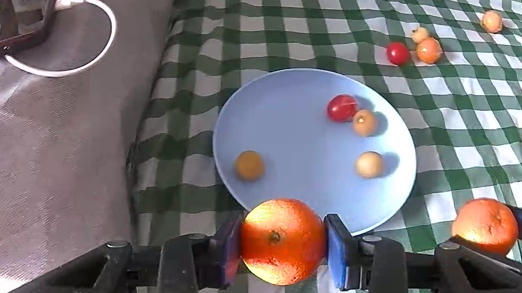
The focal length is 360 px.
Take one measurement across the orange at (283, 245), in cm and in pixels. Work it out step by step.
Physical size ≈ 3.5 cm
Edge pixels: (283, 198), (283, 286)
Size in the image = 286 - 198 = 88 px
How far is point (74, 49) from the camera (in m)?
0.216
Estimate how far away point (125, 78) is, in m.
0.267
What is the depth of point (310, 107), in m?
0.370
